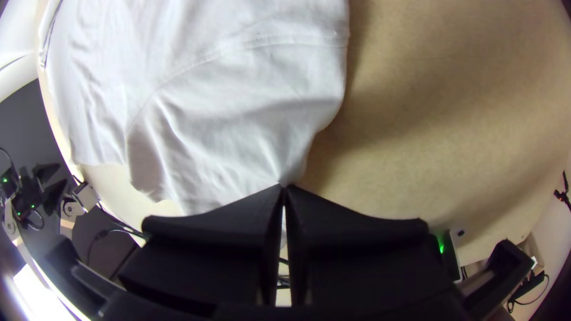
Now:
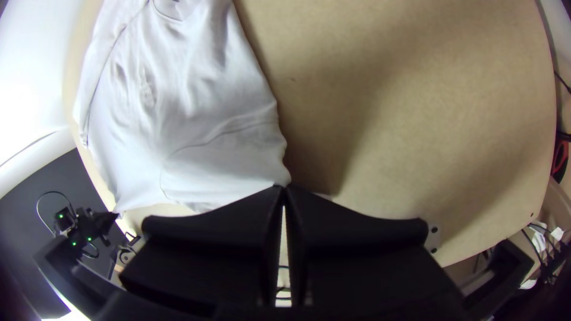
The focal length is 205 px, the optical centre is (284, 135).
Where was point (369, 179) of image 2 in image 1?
[438, 162]
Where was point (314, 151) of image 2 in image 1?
[393, 103]
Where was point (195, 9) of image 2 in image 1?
out of view
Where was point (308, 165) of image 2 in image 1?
[375, 122]
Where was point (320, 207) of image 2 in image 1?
on the gripper
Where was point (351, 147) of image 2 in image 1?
[440, 112]
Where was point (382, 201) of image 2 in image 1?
[436, 192]
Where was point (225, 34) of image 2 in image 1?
out of view
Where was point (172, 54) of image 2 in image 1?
out of view
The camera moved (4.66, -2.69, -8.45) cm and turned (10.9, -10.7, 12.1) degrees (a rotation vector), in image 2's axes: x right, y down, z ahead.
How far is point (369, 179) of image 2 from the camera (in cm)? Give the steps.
In image 1: (438, 162)
Lens distortion: too large to triangulate
Depth by eye ≈ 16.6 cm
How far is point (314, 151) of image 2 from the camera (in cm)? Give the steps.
In image 1: (393, 103)
Lens distortion: too large to triangulate
Depth by eye ≈ 17.3 cm
